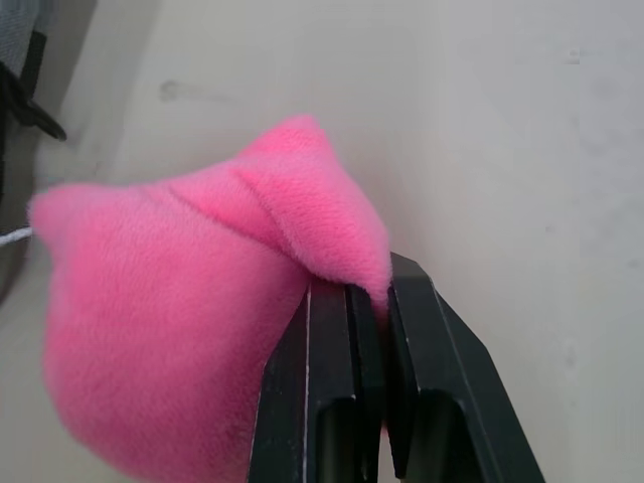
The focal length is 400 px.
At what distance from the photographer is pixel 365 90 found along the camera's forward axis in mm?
155

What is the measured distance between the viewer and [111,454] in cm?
7.3

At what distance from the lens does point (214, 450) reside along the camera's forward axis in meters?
0.073

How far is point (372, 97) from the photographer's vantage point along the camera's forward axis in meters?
0.154

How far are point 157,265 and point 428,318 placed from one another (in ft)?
0.183

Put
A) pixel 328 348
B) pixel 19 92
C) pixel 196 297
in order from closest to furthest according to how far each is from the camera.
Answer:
pixel 328 348 < pixel 196 297 < pixel 19 92

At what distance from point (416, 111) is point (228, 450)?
13.1 cm

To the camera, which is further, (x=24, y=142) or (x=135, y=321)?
(x=24, y=142)

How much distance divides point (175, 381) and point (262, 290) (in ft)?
0.080

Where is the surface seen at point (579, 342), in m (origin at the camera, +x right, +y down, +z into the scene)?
(0.084, 0.033, 0.126)

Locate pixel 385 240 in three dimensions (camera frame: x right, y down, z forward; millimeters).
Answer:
(12, 0, 74)

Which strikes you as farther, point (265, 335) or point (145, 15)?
point (145, 15)

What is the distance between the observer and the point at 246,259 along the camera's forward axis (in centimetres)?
8.7

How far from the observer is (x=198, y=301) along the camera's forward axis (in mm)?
82

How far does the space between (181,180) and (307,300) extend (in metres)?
0.047

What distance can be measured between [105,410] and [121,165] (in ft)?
0.306

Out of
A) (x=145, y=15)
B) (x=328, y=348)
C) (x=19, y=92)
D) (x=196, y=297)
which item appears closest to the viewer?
(x=328, y=348)

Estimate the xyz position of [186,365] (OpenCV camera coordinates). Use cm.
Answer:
(-2.6, 2.4, 7.6)

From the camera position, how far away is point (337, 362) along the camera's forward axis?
6.0cm

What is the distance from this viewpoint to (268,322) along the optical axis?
0.274 ft

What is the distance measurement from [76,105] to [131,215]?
0.087 meters

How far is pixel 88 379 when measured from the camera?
0.242ft
